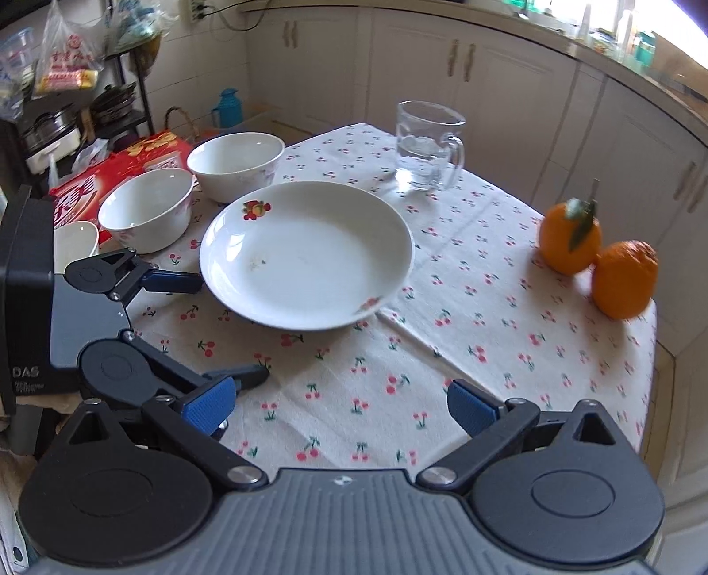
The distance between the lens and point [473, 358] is 9.8 in.
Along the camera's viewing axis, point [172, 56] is 44.1 in out.
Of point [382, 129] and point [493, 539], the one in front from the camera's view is point [493, 539].
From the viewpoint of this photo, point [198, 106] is 55.7 in away.
